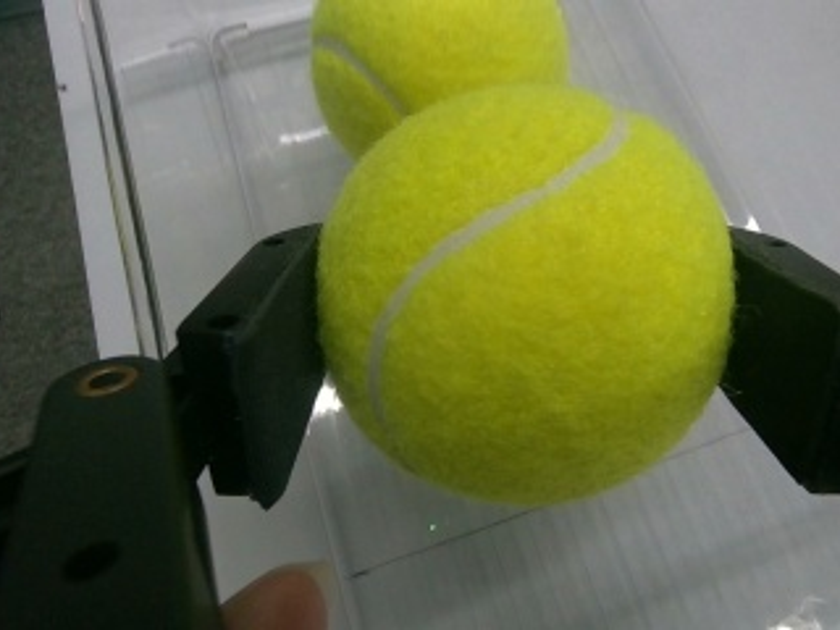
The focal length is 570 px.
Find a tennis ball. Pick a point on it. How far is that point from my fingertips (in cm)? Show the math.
Where the fingertips would meet: pixel (505, 290), depth ≈ 10.8 cm
Tennis ball: pixel (528, 292), depth ≈ 7.7 cm
Forward = object depth - fingertip depth = 7.7 - 10.8 = -3.1 cm
Right of the fingertips ≈ 0.2 cm
Down from the fingertips ≈ 0.2 cm
Straight-line distance = sqrt(forward^2 + right^2 + down^2) = sqrt((-3.1)^2 + 0.2^2 + 0.2^2) = 3.1 cm
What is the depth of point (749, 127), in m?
0.191
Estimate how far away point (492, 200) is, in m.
0.078
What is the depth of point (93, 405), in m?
0.069
